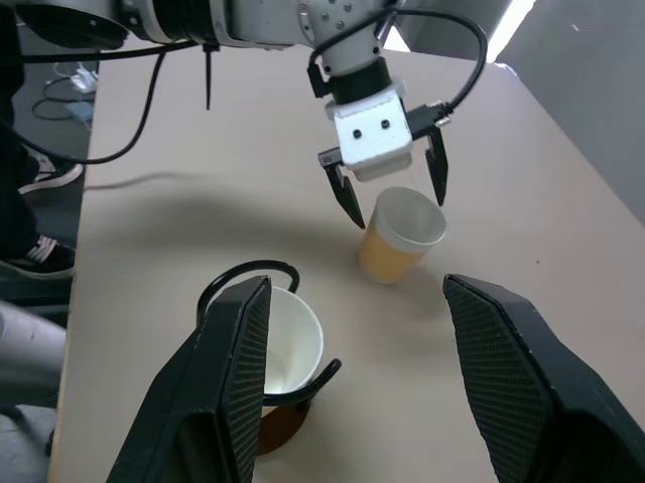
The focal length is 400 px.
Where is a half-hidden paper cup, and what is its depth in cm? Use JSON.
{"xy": [408, 223], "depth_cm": 39.9}
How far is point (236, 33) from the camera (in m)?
0.286
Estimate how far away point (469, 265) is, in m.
0.456
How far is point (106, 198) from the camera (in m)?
0.396
